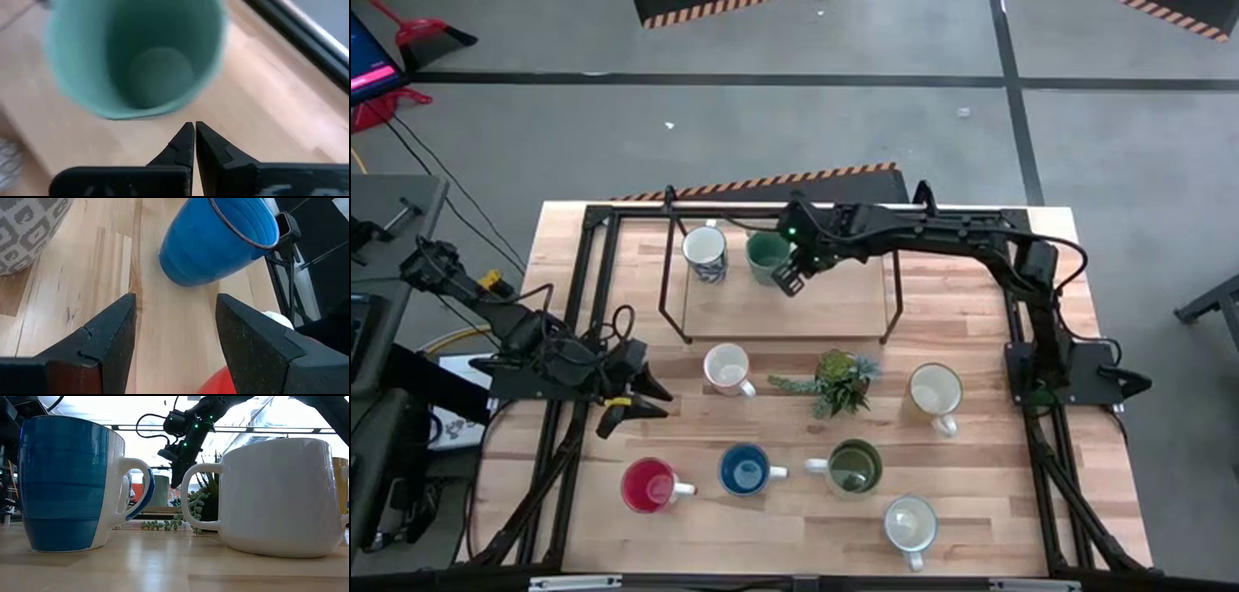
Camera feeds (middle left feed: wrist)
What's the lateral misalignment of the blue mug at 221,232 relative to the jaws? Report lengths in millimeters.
Right: 42 mm
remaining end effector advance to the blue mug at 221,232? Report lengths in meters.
Roughly 0.114 m
